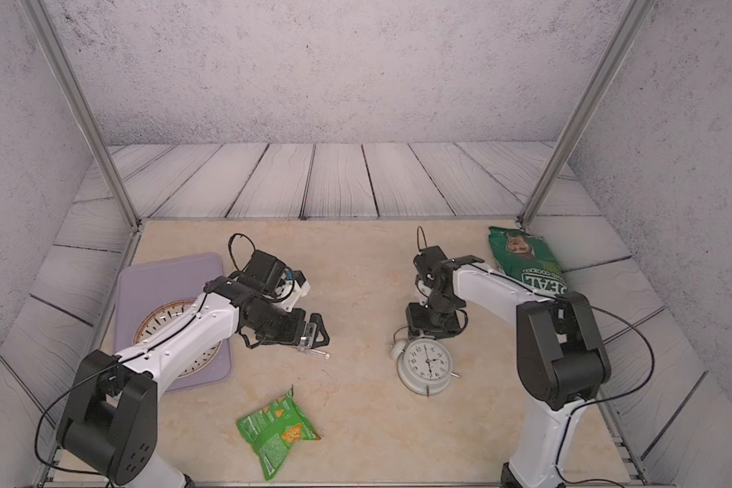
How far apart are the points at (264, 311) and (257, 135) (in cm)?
53.0
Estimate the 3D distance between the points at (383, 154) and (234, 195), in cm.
43.6
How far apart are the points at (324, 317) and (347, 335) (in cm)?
7.3
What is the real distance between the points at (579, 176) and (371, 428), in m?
0.80
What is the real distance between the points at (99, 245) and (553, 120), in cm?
119.0
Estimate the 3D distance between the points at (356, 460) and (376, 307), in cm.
36.1
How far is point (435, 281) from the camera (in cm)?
75.5
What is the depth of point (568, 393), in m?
0.53
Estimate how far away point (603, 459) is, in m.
0.81
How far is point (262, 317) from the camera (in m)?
0.71
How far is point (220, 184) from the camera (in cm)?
118.0
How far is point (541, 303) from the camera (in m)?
0.56
